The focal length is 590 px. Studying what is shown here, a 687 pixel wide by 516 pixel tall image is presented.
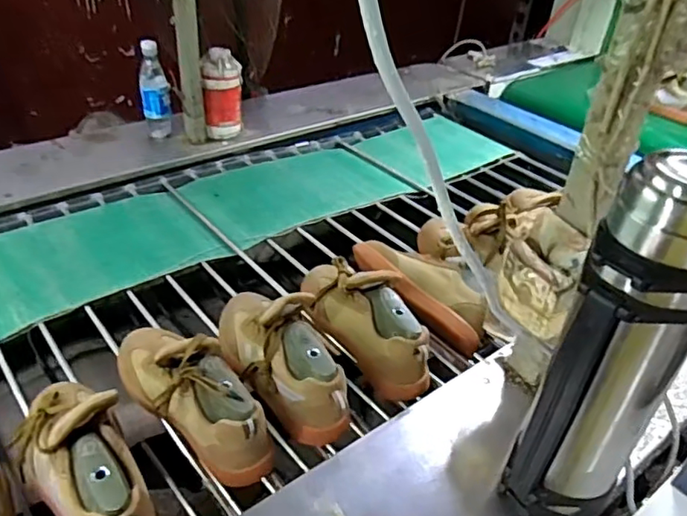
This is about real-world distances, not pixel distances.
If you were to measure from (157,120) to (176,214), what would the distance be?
0.292 meters

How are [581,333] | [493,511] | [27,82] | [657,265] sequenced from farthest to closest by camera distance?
[27,82] > [493,511] > [581,333] > [657,265]

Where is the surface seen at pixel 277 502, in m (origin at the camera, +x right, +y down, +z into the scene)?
(-0.075, 0.278, 0.646)

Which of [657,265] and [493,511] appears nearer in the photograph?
[657,265]

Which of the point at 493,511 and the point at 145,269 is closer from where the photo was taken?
the point at 493,511

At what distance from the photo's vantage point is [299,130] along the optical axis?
1523 mm

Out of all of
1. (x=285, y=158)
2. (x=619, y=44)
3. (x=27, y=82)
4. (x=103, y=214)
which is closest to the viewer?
(x=619, y=44)

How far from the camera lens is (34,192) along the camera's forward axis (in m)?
1.187

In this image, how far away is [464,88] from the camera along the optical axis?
181.4 cm

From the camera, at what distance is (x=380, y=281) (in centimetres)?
83.7

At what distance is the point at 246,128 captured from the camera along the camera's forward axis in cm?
148.5

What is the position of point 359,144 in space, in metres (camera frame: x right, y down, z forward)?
(0.040, -0.293, 1.554)

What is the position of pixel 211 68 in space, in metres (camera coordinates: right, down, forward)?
(-0.285, -0.406, 1.305)

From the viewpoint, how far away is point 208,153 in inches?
54.63

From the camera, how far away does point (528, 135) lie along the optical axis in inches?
64.45

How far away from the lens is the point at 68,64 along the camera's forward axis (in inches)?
93.46

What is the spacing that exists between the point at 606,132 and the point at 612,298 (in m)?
0.222

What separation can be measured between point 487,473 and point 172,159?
1.000m

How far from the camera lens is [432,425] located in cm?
71.8

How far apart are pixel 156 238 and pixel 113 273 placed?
0.119 m

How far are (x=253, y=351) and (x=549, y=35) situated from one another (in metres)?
1.998

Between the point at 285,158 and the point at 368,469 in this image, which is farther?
the point at 285,158

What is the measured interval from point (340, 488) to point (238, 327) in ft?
0.921
